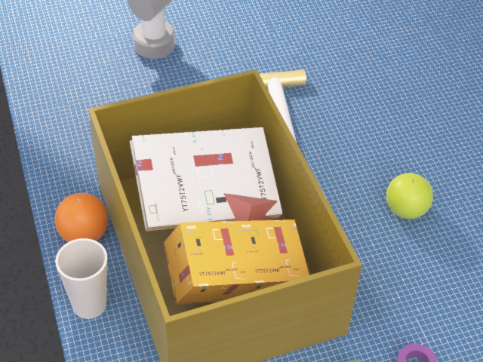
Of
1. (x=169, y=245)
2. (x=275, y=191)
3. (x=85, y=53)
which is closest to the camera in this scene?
(x=169, y=245)

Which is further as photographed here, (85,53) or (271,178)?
(85,53)

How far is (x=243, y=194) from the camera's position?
4.437 feet

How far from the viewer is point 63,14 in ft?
5.786

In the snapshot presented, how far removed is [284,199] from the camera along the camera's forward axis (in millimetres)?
1441

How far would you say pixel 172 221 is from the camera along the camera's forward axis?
1.304m

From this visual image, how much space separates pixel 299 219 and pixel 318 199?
116 millimetres

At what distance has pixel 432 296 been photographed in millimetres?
1382

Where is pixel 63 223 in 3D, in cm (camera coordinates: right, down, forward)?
(-25.9, 6.2, 138.1)

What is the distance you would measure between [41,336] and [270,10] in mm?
1016

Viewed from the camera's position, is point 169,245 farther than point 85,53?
No

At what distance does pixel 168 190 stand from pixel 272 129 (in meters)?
0.195

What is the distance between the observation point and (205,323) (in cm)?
118.1

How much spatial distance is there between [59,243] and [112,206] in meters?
0.109

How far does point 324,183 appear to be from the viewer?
1.515 meters

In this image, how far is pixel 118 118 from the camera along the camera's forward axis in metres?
1.401

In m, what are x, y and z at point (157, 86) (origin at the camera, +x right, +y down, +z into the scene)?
(-0.146, -0.164, 1.648)

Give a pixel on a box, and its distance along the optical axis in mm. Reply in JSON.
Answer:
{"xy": [232, 258], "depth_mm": 1245}
